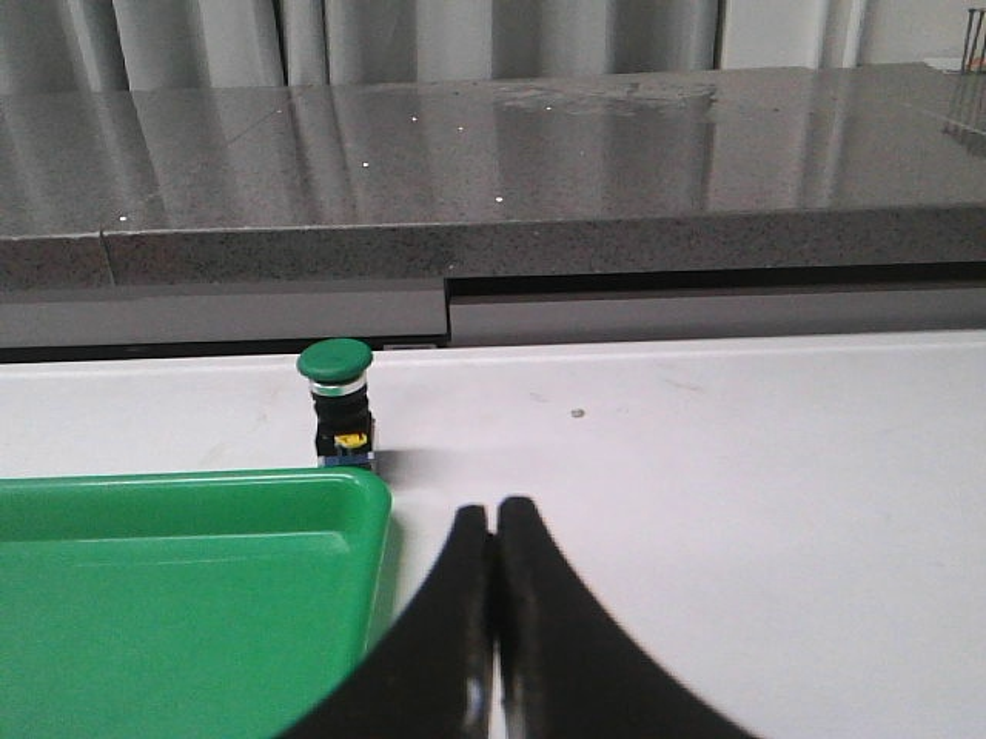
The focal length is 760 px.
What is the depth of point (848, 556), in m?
0.362
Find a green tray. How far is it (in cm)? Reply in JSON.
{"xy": [196, 604], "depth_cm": 34.9}
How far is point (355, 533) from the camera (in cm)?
37.6
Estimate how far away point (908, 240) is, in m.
0.509
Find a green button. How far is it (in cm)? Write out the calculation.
Location: (336, 361)
Endpoints: (298, 361), (370, 361)
Span in the image = 370 − 298 = 72 px
Physical span ≈ 3.7 cm
Depth = focal length × physical span ÷ span in the image = 760 × 3.7 ÷ 72 = 39.1 cm
